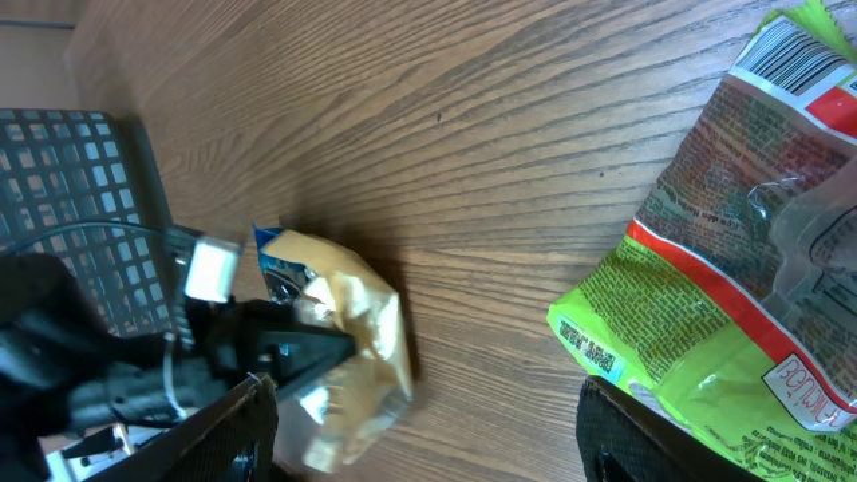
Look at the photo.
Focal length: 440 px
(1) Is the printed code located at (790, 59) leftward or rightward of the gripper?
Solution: Right
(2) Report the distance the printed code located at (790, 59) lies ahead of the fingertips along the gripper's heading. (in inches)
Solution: Around 2.8 inches
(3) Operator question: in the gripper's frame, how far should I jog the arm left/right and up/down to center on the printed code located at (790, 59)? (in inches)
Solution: 4.4 inches right, 2.6 inches up
